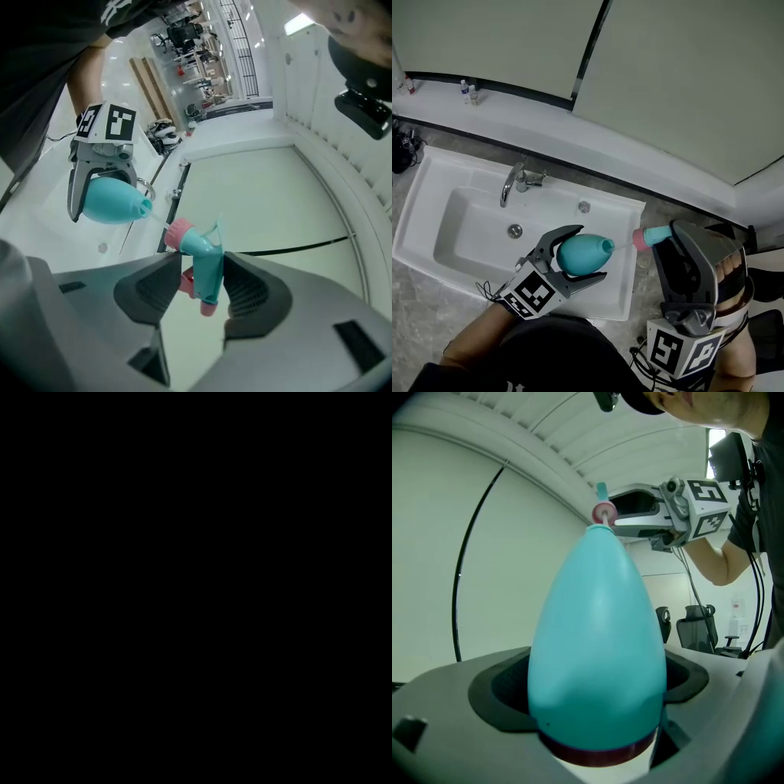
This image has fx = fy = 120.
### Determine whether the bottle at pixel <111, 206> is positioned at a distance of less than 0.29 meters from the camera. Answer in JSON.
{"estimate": true}

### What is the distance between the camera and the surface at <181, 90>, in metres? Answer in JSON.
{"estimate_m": 2.81}

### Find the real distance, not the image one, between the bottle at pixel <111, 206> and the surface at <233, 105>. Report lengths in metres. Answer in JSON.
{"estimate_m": 7.45}

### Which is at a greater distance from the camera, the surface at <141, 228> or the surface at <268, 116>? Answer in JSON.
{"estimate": "surface at <268, 116>"}

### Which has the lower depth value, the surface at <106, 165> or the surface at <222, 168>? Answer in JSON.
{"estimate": "surface at <106, 165>"}

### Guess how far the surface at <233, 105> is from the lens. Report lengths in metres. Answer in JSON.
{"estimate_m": 5.20}

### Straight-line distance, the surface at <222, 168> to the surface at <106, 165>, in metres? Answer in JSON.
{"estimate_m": 1.81}

